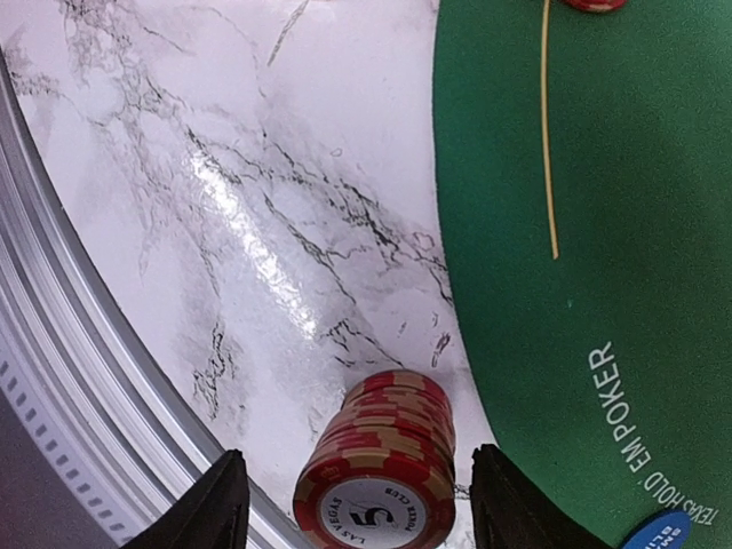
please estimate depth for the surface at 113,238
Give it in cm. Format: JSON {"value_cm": 14.0}
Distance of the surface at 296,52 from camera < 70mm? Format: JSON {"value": false}
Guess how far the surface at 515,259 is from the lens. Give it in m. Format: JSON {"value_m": 0.122}
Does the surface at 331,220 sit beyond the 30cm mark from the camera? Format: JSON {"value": false}
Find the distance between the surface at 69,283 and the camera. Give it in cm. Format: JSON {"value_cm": 14.8}
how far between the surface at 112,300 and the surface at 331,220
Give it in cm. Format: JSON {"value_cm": 10.1}
